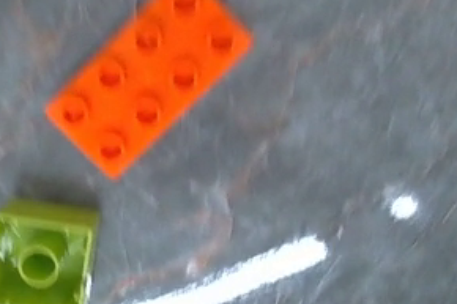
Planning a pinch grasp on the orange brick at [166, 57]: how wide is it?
~1.3 inches.
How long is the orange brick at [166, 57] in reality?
~2.5 inches.
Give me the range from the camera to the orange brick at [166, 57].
~7.5 inches.
